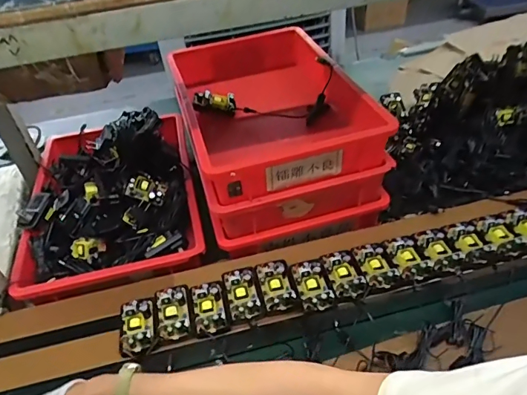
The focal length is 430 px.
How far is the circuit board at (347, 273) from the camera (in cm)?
62.4
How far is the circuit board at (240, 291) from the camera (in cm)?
61.7
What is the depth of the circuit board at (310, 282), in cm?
61.5
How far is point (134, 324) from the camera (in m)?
0.581
